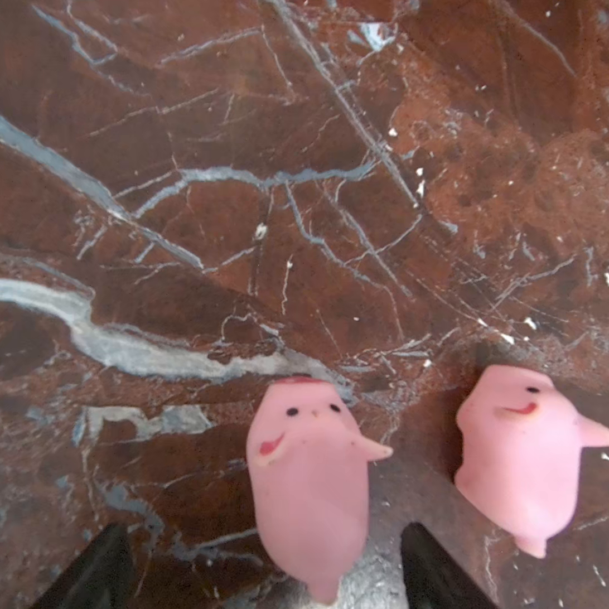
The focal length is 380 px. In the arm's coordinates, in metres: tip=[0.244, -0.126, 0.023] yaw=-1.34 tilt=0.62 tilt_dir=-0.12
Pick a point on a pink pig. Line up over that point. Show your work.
Pink pig: at (526, 430)
Going straight down, the gripper lands at: (269, 544)
Error right in the image: about 0.070 m
Error up in the image: about 0.026 m
Image right, in the arm's axes = (cos(yaw), sin(yaw)) = (cos(-1.34), sin(-1.34)) = (0.229, -0.973)
Image up, in the arm's axes = (-sin(yaw), cos(yaw)) = (0.973, 0.229)
Move = error right * image right + error up * image up = 0.070 * (0.229, -0.973) + 0.026 * (0.973, 0.229) = (0.041, -0.062) m
New position = tip + move = (0.244, -0.126) + (0.041, -0.062) = (0.285, -0.188) m
Distance to move = sqrt(0.041^2 + (-0.062)^2) = 0.074 m
Lined up before moving (within 0.02 m)? 0.074 >= 0.02, so no
